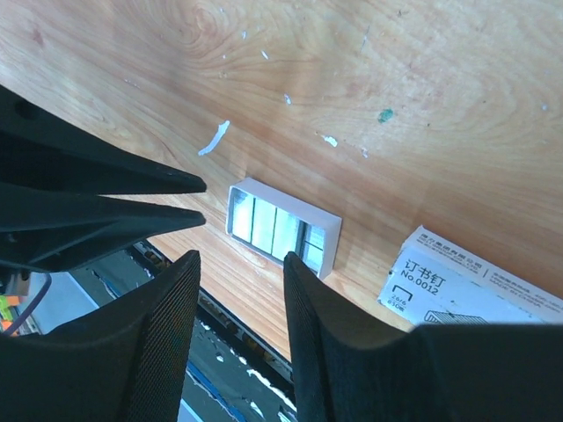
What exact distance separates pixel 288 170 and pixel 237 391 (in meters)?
0.191

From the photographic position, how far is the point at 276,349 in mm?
229

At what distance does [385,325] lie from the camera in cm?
8.0

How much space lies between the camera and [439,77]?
0.401 ft

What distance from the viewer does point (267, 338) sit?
0.758 ft

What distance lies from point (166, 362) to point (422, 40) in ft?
0.393

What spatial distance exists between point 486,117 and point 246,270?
0.146 metres

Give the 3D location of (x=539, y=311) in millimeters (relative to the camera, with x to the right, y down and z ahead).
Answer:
(75, 29, 115)

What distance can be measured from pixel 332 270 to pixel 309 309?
0.090 m

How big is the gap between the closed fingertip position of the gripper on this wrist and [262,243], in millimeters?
34

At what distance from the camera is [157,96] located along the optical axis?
0.216m

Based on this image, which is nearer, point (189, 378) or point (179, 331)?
point (179, 331)

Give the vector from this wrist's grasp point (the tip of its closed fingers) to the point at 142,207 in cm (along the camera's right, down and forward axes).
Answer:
(-4.3, -2.0, 1.0)

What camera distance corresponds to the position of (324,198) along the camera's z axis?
0.167m

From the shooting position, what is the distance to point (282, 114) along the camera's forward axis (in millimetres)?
165

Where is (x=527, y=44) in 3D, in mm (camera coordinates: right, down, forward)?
(66, -45, 106)

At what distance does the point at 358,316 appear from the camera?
8.4 cm

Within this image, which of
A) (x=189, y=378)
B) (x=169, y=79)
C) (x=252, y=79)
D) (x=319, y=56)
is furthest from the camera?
(x=189, y=378)

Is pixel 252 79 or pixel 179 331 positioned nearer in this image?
pixel 179 331

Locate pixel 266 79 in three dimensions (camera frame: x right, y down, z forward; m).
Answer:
(-0.006, -0.057, 0.164)

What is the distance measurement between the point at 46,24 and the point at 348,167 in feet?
0.881

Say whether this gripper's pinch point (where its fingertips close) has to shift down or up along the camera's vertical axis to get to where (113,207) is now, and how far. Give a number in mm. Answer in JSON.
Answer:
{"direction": "up", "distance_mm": 20}

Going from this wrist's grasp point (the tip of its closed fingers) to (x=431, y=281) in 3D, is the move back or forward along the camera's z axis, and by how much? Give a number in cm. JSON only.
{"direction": "back", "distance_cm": 1.8}

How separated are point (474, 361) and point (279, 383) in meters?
0.238

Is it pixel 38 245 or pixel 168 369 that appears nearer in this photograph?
pixel 168 369

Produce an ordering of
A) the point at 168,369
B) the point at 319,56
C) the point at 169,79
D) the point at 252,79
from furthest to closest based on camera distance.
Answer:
the point at 169,79, the point at 252,79, the point at 319,56, the point at 168,369

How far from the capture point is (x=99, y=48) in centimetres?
23.9
